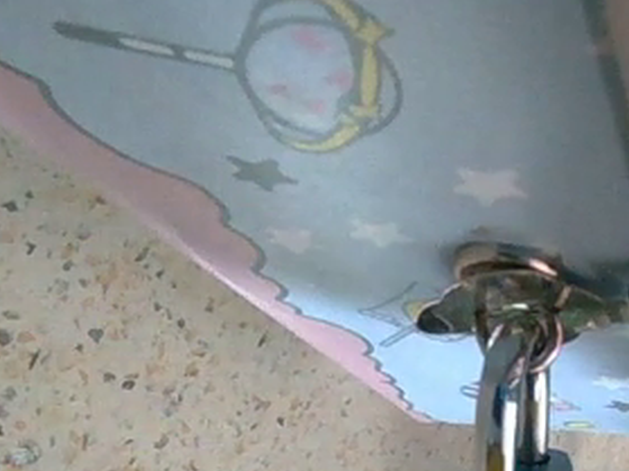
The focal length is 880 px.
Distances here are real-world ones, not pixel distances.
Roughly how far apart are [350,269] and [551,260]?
0.087ft

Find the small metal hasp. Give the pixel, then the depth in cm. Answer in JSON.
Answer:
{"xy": [533, 296], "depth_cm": 8.9}

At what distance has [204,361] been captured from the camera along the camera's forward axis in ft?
0.555

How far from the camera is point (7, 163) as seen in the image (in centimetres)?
12.9

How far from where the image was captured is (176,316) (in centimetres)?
16.1

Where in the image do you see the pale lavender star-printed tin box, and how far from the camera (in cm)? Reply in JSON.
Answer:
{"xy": [321, 3], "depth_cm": 6.3}

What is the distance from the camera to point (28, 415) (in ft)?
0.460

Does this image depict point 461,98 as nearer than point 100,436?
Yes

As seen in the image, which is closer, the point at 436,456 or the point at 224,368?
the point at 224,368

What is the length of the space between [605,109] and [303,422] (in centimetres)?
14.9

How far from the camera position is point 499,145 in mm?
71

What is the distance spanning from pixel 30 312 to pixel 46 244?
0.033ft

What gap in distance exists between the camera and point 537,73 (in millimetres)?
62

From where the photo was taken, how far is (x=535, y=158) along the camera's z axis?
72mm

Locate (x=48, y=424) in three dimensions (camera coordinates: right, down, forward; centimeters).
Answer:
(-4.0, 3.0, 14.3)

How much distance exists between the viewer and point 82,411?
14.8 cm

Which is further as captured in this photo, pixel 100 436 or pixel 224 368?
pixel 224 368

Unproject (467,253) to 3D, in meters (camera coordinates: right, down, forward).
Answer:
(0.016, 0.002, 0.090)

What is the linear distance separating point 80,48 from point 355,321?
0.055 metres
